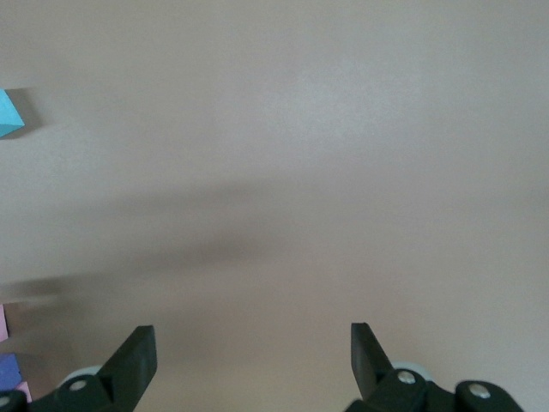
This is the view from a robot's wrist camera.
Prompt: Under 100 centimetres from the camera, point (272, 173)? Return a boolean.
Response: true

